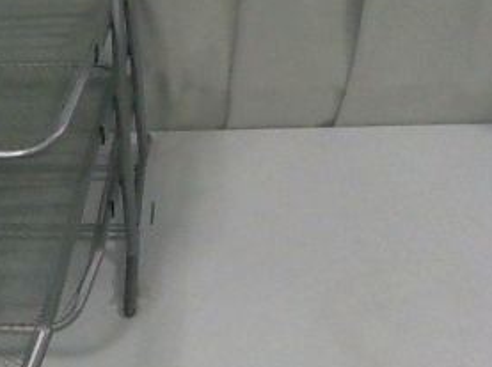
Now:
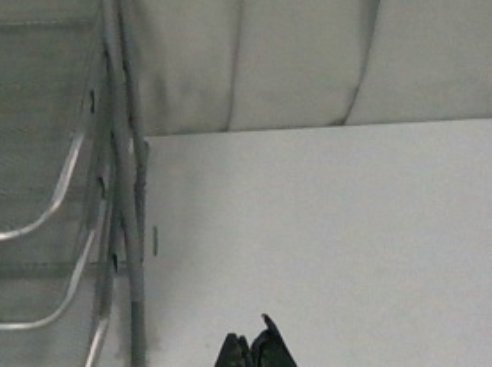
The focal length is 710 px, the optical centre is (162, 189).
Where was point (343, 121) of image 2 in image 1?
[332, 122]
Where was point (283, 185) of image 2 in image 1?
[272, 172]
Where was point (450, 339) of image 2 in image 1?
[417, 296]
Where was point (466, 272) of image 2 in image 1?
[436, 244]
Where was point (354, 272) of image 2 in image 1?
[333, 242]
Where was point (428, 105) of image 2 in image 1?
[411, 108]
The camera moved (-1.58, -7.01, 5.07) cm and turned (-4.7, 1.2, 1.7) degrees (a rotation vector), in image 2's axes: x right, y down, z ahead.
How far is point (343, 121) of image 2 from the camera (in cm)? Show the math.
In image 1: (332, 122)
Lens distortion: small
With the camera's turn undone = (332, 122) rotated by (4.7, -1.2, -1.7) degrees = (315, 58)
Parallax in y = 58 − 121 = -63 px
Pixels from centre = 58 − 189 = -131 px
Depth = (focal length × move down − pixels from centre × move ahead) ÷ parallax = (710 × (-7.01) − (-131) × 5.07) ÷ (-63) = (-4977.1 − (-664.17)) ÷ (-63) = -4312.93 ÷ (-63) = 68.5 cm
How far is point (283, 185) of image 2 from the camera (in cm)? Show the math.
In image 1: (272, 172)
Lens distortion: small
With the camera's turn undone = (272, 172) rotated by (4.7, -1.2, -1.7) degrees = (256, 111)
Parallax in y = 111 − 185 = -74 px
Pixels from centre = 111 − 189 = -78 px
Depth = (focal length × move down − pixels from centre × move ahead) ÷ parallax = (710 × (-7.01) − (-78) × 5.07) ÷ (-74) = (-4977.1 − (-395.46)) ÷ (-74) = -4581.64 ÷ (-74) = 61.9 cm
